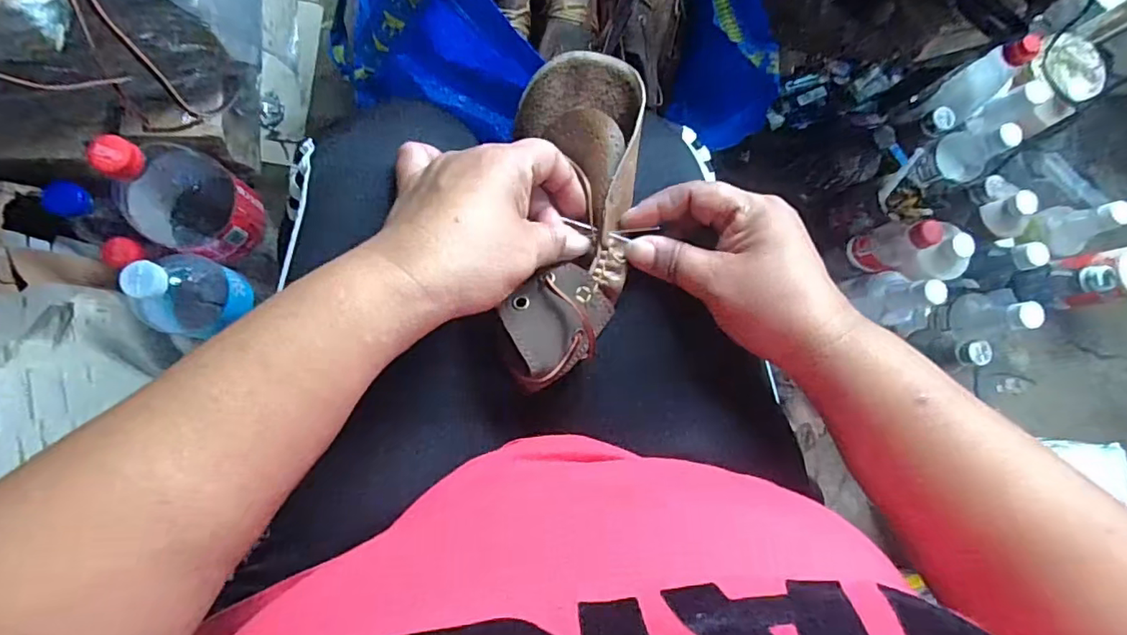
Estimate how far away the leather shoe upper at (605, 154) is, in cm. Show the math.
Opposite edges: (584, 51), (548, 386)
Actual size ≈ 19.3 cm
Apparent size = sqrt((584 - 548)^2 + (386 - 51)^2) = 337 px
Focal length ≈ 560 px
Depth = focal length * actual size / apparent size = 560 * 19.3 / 337 = 32.1 cm
